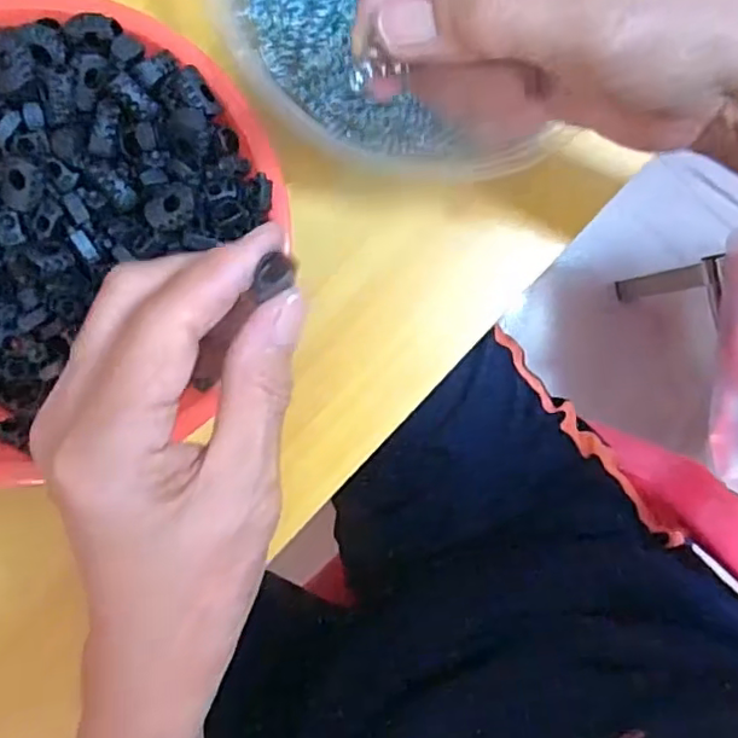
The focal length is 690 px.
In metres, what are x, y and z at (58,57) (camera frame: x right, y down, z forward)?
(-0.121, -0.123, 0.266)

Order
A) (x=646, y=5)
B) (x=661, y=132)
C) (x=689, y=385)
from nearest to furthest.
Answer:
1. (x=646, y=5)
2. (x=661, y=132)
3. (x=689, y=385)

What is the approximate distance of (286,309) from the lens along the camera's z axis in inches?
8.02

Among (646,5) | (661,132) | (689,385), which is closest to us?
(646,5)

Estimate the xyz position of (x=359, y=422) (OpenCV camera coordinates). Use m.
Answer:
(-0.004, 0.024, 0.324)

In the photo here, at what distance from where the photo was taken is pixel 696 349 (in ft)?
2.966

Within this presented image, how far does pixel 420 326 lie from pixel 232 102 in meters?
0.130

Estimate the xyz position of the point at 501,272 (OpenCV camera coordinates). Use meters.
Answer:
(0.064, -0.047, 0.324)

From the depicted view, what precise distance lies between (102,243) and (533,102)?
0.173 m

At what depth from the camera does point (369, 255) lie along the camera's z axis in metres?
0.322

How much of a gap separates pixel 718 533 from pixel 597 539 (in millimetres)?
70

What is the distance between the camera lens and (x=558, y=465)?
0.436 m

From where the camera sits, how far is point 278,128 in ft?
0.998

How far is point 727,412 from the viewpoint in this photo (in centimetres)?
65.7

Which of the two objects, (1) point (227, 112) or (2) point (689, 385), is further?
(2) point (689, 385)

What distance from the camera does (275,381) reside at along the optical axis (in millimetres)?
204

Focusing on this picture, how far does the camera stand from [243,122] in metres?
0.287

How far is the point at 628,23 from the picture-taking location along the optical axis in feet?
0.609

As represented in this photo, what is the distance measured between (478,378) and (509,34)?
272mm

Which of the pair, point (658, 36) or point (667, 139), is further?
point (667, 139)

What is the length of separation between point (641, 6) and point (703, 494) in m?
0.308

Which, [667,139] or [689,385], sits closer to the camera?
[667,139]

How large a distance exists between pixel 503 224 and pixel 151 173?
0.523 feet
